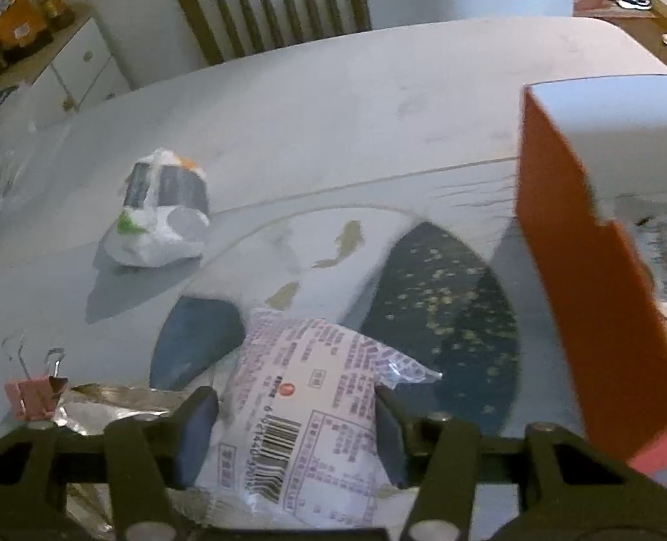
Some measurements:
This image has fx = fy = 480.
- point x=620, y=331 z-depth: 0.186 metres
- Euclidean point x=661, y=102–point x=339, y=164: 0.271 metres
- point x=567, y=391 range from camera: 0.251 metres
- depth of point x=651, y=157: 0.293 metres
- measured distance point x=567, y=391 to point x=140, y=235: 0.317 metres
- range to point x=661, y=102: 0.259 metres
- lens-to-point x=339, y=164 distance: 0.414 metres
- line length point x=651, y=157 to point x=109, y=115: 0.631 metres
